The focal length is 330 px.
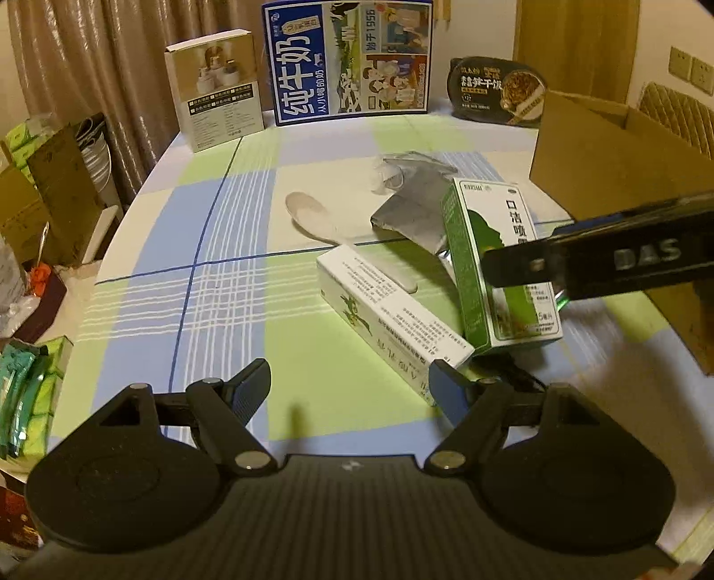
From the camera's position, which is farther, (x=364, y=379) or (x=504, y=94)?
(x=504, y=94)

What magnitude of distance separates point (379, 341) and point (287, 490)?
0.160 m

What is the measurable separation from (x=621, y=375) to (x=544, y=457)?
0.715 feet

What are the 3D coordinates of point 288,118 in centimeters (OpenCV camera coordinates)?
(-10.6, -28.3, 51.5)

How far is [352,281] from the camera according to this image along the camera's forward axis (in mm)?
216

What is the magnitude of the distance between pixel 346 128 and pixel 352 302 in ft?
1.282

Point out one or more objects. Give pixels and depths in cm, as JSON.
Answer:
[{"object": "silver pouch", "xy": [414, 214], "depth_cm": 26.6}, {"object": "cardboard box", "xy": [615, 178], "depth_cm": 24.4}, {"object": "black food bowl", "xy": [498, 91], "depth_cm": 49.2}, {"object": "long white box", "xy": [393, 316], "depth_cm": 19.4}, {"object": "white spoon", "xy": [312, 217], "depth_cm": 31.7}, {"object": "beige product box", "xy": [216, 87], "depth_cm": 42.2}]

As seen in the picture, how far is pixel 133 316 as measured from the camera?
0.249 meters

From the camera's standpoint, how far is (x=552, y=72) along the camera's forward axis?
596mm

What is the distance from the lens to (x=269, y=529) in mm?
42

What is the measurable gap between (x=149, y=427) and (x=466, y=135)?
54.9 centimetres

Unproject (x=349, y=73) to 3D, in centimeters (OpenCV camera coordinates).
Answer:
(-0.3, -34.9, 47.6)

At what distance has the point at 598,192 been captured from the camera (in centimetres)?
27.4

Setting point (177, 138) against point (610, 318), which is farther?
point (177, 138)

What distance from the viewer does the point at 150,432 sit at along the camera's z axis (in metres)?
0.061

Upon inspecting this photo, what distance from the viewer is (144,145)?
121.0cm

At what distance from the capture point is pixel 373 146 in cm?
44.8

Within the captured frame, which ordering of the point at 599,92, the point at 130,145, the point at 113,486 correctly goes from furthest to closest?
1. the point at 130,145
2. the point at 599,92
3. the point at 113,486
